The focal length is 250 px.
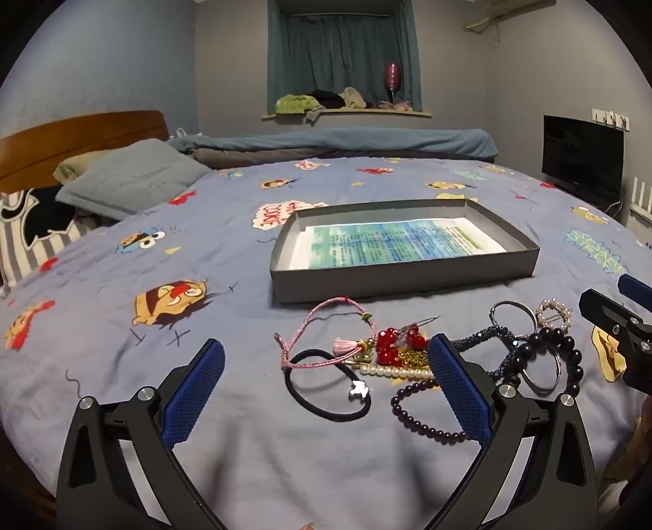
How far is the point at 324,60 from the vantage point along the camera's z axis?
2108mm

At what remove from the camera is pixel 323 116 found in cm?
201.1

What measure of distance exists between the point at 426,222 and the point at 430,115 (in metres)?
2.294

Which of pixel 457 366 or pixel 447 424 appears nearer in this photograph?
pixel 457 366

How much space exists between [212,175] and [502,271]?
1052 mm

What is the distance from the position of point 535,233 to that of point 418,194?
283mm

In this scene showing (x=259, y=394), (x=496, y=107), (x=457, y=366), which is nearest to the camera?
(x=457, y=366)

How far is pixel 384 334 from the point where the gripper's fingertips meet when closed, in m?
0.064

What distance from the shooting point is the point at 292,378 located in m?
0.156

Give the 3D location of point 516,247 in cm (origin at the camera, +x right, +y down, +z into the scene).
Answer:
(24.0, -2.7, 24.8)

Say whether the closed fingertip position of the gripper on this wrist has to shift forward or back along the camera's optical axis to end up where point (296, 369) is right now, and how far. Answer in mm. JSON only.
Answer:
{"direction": "forward", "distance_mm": 31}

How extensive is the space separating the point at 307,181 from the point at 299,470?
0.704m

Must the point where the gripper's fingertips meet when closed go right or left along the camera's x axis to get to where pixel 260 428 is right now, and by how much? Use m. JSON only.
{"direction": "left", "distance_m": 0.039}

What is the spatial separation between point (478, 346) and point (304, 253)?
227 millimetres

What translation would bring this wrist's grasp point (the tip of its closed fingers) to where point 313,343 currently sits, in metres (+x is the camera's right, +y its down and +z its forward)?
(-0.009, 0.021, 0.053)

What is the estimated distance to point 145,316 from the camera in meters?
0.211

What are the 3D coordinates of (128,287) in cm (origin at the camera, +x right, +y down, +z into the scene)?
(-27.7, 2.5, 27.3)

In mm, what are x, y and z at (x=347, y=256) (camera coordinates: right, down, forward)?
(27, -15, 302)

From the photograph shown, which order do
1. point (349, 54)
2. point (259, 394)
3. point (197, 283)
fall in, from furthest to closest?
1. point (349, 54)
2. point (197, 283)
3. point (259, 394)

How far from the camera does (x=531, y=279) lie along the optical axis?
8.33 inches

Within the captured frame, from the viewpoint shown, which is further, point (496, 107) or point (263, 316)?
point (496, 107)

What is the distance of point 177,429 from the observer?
0.057 m

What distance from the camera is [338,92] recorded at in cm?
229.6

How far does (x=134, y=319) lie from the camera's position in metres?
0.205

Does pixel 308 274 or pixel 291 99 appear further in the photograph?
pixel 291 99

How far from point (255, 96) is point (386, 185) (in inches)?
80.50

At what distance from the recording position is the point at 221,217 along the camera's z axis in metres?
0.475
